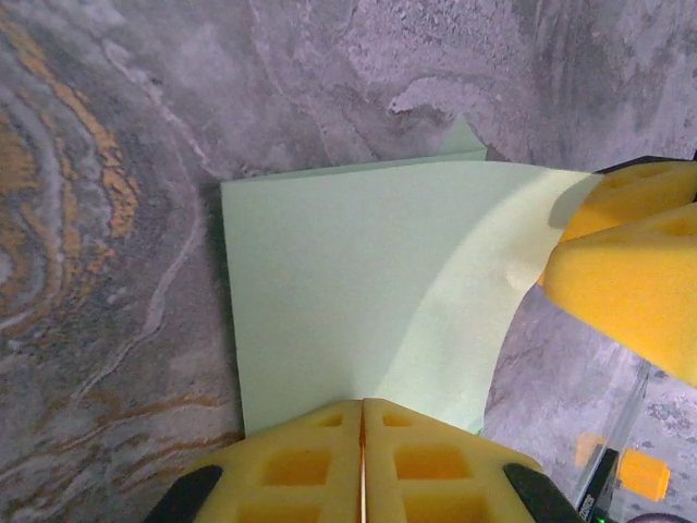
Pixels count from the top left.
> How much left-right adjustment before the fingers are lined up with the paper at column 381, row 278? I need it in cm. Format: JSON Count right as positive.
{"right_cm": 0.4}
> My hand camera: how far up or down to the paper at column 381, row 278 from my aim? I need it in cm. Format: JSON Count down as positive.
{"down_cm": -3.0}
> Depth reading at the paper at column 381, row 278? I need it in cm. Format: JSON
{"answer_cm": 9.0}
